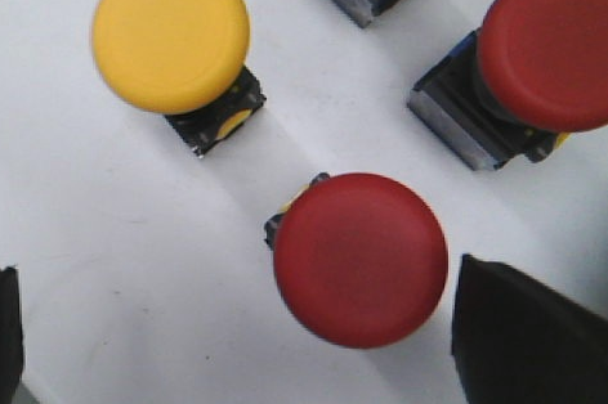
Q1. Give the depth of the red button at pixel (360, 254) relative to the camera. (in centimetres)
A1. 13.9 centimetres.

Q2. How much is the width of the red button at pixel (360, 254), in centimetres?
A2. 3.8 centimetres.

